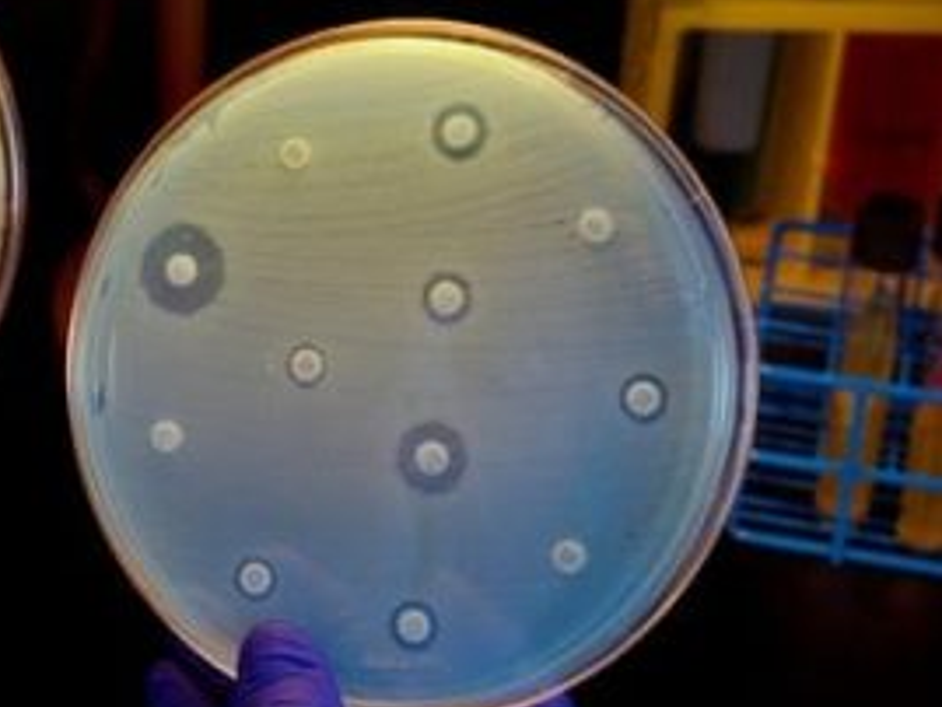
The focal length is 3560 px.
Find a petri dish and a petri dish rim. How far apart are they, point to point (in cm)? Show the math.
Petri dish: pixel (411, 365), depth ≈ 80.2 cm
Petri dish rim: pixel (733, 320), depth ≈ 78.8 cm
Offset in the image plane ≈ 7.0 cm
Depth offset = 80.2 - 78.8 = 1.4 cm
Straight-line distance = √(offset in the image plane² + depth offset²) = √(7.0² + 1.4²) = 7.1 cm
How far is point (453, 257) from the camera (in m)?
0.79
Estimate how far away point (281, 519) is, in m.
0.82
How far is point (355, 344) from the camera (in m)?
0.80
